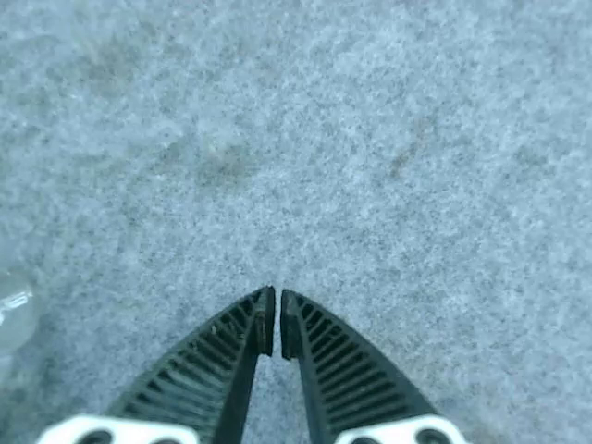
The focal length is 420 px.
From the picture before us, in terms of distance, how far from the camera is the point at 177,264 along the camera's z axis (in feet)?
0.46

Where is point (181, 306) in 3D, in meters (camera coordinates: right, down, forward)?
(-0.041, 0.028, 0.138)

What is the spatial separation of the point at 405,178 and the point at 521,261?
46 mm

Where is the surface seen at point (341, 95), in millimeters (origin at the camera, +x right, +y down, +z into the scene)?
(12, -44, 146)

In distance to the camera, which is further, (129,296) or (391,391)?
(129,296)

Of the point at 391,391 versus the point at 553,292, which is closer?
the point at 391,391

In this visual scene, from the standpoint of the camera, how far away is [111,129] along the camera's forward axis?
14.7 centimetres

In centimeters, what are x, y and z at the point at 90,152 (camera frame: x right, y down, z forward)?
(-7.6, -2.5, 14.7)

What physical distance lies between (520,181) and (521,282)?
3.3cm

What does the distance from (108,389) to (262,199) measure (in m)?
0.08

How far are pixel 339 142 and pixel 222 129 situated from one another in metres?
0.04

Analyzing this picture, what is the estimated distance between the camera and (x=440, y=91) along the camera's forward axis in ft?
0.47

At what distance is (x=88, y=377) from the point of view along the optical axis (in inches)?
5.38

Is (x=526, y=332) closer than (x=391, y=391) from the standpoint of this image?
No

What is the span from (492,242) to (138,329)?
120mm

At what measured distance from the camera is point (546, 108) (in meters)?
0.14

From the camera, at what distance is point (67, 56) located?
0.497 feet

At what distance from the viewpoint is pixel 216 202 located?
0.14 meters

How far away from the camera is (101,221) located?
14.3 centimetres

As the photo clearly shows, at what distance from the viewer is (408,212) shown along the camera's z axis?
139mm

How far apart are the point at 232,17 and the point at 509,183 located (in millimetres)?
113
